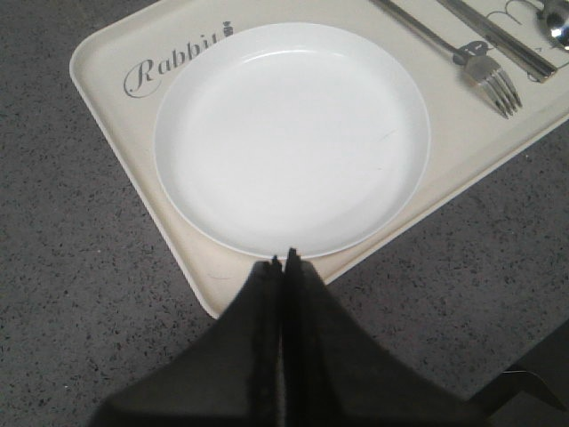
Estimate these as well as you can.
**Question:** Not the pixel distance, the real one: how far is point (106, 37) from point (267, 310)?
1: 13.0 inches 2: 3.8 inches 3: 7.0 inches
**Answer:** 1

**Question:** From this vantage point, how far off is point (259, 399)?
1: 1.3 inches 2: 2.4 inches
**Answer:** 2

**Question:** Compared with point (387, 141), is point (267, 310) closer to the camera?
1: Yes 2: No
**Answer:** 1

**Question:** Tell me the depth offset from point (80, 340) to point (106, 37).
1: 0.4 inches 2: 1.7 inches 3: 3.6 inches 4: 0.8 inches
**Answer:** 3

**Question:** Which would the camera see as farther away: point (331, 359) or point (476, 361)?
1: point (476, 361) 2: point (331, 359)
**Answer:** 1

